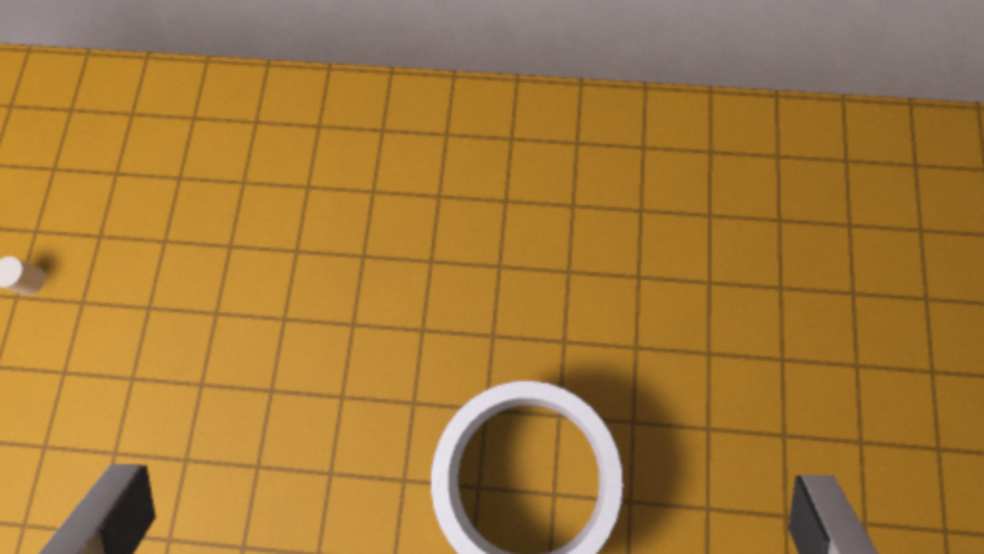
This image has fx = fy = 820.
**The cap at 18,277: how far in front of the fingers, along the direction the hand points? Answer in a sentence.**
The cap at 18,277 is 30.4 cm ahead.

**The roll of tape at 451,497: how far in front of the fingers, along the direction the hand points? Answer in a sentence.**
The roll of tape at 451,497 is 22.1 cm ahead.

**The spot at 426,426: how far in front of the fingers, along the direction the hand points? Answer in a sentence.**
The spot at 426,426 is 27.2 cm ahead.

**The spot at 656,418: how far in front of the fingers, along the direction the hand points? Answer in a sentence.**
The spot at 656,418 is 27.4 cm ahead.

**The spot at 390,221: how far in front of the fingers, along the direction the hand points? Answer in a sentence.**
The spot at 390,221 is 34.5 cm ahead.

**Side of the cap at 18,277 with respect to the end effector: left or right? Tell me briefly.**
Left, no doubt.

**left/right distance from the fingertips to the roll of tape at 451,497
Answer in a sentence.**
I'd say 2.9 cm to the left.

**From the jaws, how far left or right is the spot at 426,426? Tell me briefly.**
Roughly 4.7 cm to the left.

